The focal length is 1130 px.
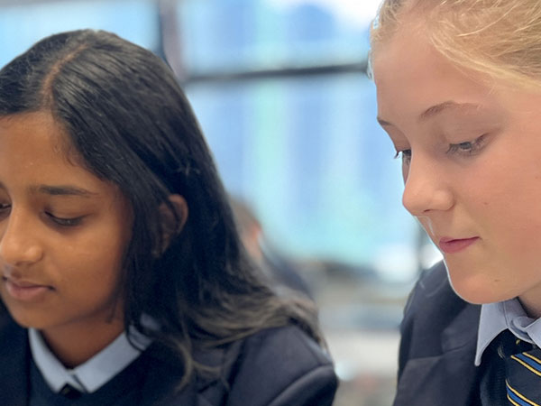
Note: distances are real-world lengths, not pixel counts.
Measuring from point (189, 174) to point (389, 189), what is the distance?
10.7ft

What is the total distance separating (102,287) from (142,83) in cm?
21

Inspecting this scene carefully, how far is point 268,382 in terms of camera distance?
117 cm

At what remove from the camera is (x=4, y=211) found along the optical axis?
1.13 meters

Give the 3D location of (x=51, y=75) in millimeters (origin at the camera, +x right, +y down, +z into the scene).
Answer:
(-216, -126, 1106)

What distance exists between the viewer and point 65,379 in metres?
1.22

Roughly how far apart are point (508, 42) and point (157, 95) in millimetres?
387

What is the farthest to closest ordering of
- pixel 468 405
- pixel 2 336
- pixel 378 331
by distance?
pixel 378 331 > pixel 2 336 > pixel 468 405

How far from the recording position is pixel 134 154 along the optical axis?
111 centimetres

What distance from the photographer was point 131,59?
1.14 metres

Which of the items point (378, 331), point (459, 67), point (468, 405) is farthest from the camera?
point (378, 331)

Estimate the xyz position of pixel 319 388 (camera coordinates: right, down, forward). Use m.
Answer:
(0.05, 0.19, 1.17)

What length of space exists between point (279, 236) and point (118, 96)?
3.34 m

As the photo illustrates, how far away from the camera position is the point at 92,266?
44.3 inches

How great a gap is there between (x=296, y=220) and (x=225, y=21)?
0.83 metres

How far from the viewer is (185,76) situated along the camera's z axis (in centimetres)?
440

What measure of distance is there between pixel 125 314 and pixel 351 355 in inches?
120

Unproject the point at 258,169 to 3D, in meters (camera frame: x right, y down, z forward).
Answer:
(-0.05, -0.13, 4.51)

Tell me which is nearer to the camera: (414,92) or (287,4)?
(414,92)

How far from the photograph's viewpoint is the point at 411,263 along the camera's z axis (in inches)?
172

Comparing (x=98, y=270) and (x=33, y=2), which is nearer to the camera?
(x=98, y=270)

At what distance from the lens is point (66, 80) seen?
1.10 meters

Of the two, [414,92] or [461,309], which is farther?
[461,309]
